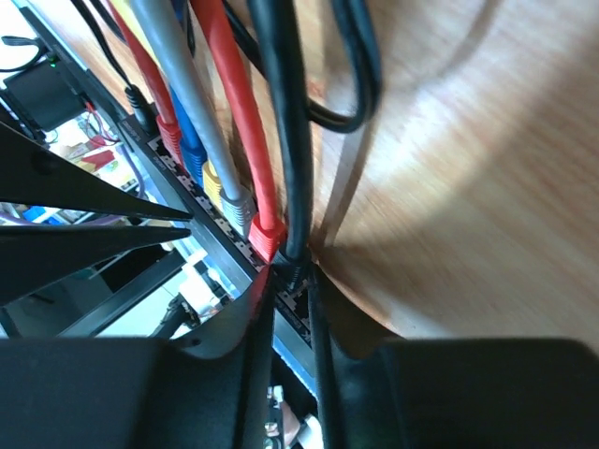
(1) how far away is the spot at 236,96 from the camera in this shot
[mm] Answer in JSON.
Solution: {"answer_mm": 82}
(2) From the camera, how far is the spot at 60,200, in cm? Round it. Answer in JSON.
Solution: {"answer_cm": 11}
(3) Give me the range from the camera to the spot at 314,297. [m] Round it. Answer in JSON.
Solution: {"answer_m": 0.11}
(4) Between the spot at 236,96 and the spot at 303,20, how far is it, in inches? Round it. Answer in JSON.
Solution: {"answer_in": 1}
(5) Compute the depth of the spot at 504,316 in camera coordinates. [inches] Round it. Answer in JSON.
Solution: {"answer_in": 3}
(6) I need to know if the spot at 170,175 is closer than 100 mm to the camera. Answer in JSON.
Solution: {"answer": false}
